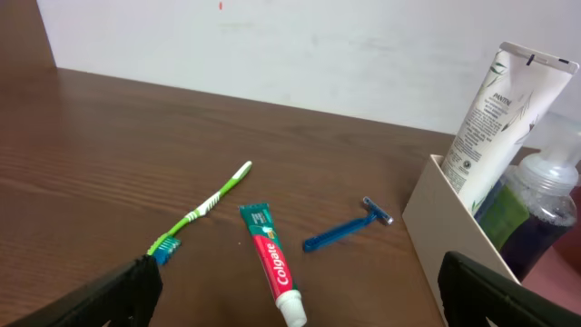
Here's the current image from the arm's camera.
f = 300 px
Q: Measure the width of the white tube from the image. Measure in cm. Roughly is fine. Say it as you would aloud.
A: Five centimetres.
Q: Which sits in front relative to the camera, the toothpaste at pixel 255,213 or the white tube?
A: The white tube.
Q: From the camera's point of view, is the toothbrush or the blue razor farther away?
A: The blue razor.
